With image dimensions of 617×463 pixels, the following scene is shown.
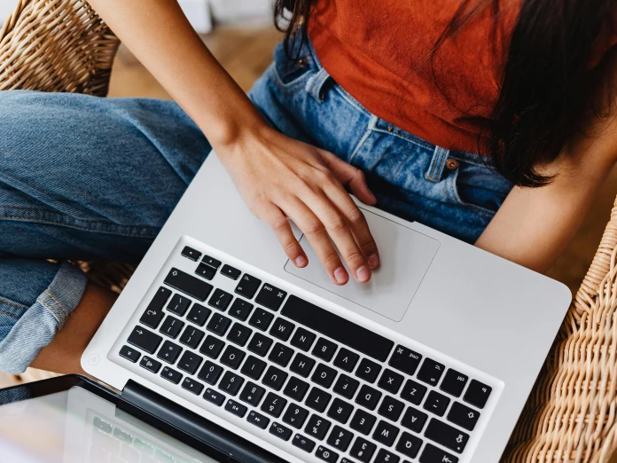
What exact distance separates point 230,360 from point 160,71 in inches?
14.5

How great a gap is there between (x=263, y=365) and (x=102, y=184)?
0.30 metres

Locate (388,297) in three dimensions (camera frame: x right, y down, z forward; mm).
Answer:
(91, 75, 649)

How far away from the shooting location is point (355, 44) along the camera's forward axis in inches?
26.8

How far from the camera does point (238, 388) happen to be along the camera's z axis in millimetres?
631

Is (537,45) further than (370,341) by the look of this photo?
No

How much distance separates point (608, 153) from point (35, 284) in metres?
0.67

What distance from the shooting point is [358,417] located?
2.01 feet

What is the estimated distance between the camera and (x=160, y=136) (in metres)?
0.76

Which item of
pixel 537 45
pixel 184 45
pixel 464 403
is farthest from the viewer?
pixel 184 45

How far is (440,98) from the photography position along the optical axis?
659 mm

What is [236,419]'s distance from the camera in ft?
2.05

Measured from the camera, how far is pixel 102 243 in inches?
29.8

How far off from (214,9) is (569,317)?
3.73ft

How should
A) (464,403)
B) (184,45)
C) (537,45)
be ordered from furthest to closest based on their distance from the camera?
(184,45) → (464,403) → (537,45)

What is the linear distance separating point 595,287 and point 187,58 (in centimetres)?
54

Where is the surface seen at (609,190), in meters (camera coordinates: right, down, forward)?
(0.64, -0.09, 1.22)

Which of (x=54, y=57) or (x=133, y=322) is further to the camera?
(x=54, y=57)

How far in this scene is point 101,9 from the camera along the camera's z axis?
71 centimetres

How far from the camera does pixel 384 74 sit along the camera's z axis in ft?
2.26

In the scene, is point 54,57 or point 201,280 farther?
point 54,57

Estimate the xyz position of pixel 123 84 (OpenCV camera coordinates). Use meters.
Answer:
(-0.44, -0.35, 1.38)

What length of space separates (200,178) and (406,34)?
0.30m
